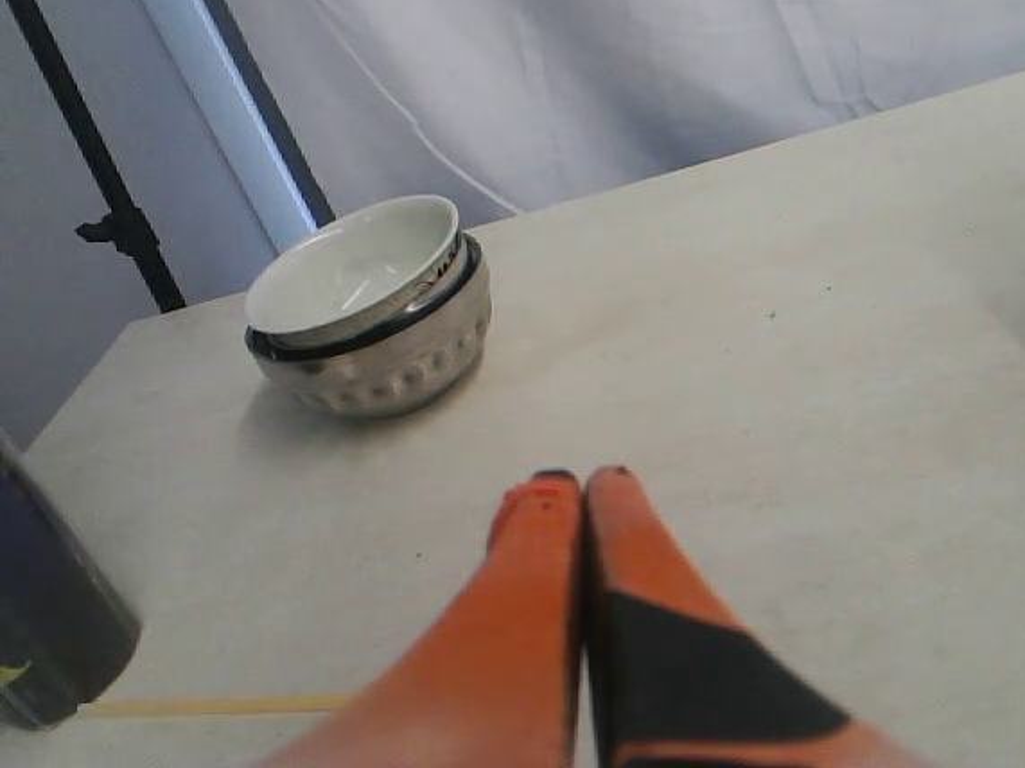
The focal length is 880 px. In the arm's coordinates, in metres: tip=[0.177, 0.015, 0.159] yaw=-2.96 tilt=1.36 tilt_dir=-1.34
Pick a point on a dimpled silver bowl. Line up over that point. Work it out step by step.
Dimpled silver bowl: at (386, 377)
Going straight down, the gripper lands: below the image
Gap right in the image ≈ -0.141 m
Gap up in the image ≈ 0.282 m
Image right, in the arm's axes = (cos(yaw), sin(yaw)) = (cos(-2.96), sin(-2.96)) = (-0.984, -0.181)
Image up, in the arm's axes = (-sin(yaw), cos(yaw)) = (0.181, -0.984)
Move = gap right · image right + gap up · image up = -0.141 · (-0.984, -0.181) + 0.282 · (0.181, -0.984) = (0.190, -0.252) m
Target = tip + move = (0.177, 0.015) + (0.190, -0.252) = (0.367, -0.237) m
Distance to move = √(0.190² + (-0.252)²) = 0.316 m
Lined up before the move (within 0.02 m)? 0.316 ≥ 0.02, so no
